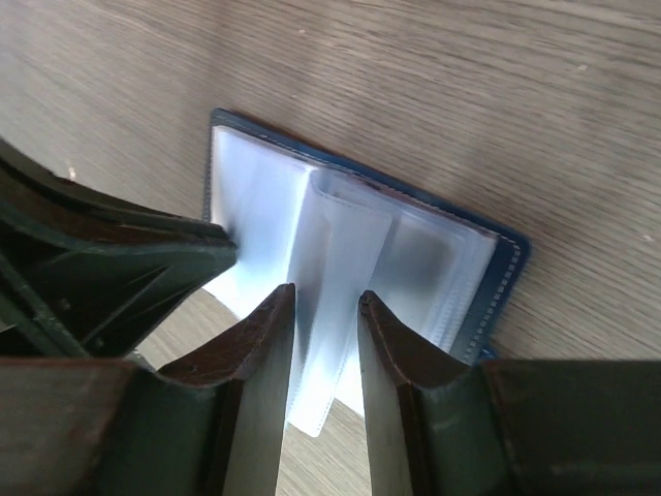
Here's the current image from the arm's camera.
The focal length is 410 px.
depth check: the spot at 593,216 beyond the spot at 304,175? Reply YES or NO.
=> NO
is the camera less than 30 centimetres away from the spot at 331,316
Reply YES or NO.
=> YES
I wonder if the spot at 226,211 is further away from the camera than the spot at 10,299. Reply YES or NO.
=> YES
